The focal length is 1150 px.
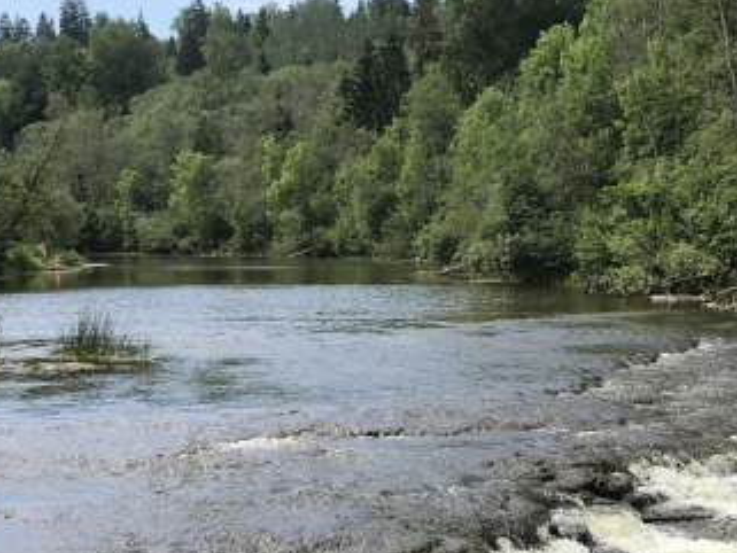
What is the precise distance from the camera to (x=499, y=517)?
12.2 meters

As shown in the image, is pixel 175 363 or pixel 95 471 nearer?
pixel 95 471

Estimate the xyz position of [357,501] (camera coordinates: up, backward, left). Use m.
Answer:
(-2.58, -13.19, 0.13)

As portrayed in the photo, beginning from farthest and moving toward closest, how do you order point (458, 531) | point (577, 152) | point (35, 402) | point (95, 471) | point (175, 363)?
point (577, 152)
point (175, 363)
point (35, 402)
point (95, 471)
point (458, 531)

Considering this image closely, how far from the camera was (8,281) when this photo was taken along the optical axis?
6254 cm

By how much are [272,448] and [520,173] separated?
166 feet

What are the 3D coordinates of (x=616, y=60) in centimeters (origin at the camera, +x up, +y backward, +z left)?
(1255, -6755, -1453)

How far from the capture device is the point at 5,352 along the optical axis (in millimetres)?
30586

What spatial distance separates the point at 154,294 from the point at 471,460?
40469mm

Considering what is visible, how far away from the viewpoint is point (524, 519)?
12.1 meters

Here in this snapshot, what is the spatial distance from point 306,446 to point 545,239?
46604mm

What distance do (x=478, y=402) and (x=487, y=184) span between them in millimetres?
52179

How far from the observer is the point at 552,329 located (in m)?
34.1

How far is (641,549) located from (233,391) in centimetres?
1239

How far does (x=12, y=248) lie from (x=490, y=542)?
61.0 m

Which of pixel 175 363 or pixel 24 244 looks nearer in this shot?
pixel 175 363

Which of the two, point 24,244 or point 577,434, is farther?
point 24,244

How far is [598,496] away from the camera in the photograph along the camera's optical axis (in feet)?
44.3

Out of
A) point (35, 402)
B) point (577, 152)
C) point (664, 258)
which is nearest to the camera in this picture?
point (35, 402)

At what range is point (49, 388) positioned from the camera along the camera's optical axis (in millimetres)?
24014

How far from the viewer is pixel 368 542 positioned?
1139 centimetres

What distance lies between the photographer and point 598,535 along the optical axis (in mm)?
12317

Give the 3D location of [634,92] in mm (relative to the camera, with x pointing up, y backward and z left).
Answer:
(9416, -59117, -13707)
